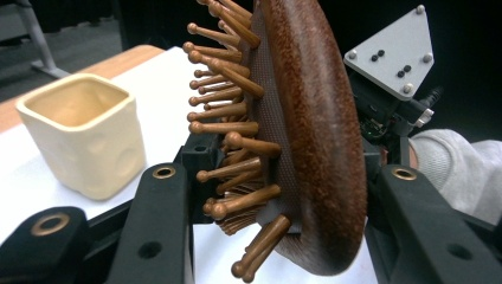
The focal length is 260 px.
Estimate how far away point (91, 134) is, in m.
0.227
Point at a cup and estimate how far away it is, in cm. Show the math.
Pixel: (77, 113)
Endpoints: (62, 79), (122, 187)
Apparent size = sqrt((122 - 62)**2 + (187 - 79)**2) = 124 px
True size ~ 12.9 cm
Distance = focal length * true size / apparent size = 260 * 12.9 / 124 = 27.0 cm
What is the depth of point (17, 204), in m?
0.277
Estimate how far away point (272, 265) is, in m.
0.266
